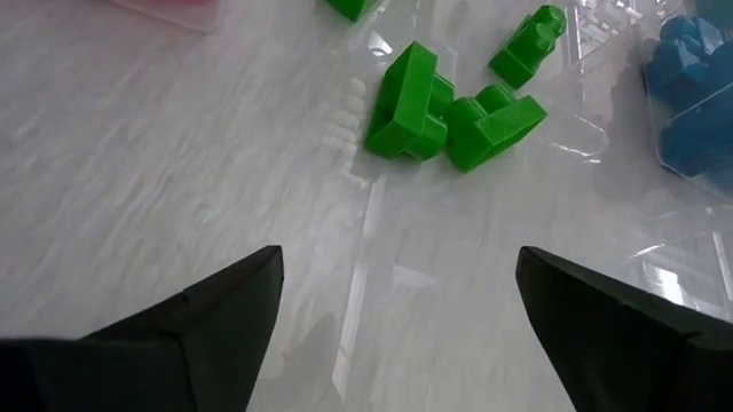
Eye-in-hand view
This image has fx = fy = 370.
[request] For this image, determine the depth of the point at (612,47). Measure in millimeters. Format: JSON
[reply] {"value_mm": 382}
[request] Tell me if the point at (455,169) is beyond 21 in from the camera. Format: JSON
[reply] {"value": false}
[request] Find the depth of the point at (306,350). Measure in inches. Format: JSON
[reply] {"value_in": 6.5}
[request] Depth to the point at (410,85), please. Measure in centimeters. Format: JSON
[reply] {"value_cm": 20.5}
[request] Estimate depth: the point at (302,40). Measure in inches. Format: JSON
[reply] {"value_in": 9.0}
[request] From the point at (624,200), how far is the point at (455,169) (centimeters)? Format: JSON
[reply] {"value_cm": 16.2}
